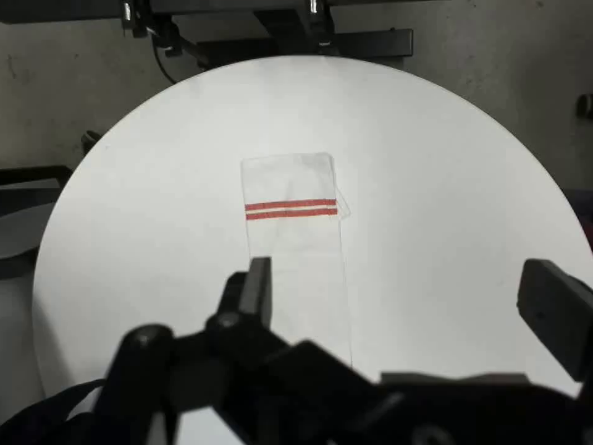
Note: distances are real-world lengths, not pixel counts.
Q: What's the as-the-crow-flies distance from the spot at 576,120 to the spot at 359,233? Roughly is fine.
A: About 49 inches.
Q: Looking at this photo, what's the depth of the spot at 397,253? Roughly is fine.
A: About 27 inches.
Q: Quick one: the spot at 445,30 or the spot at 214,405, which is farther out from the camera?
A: The spot at 445,30.
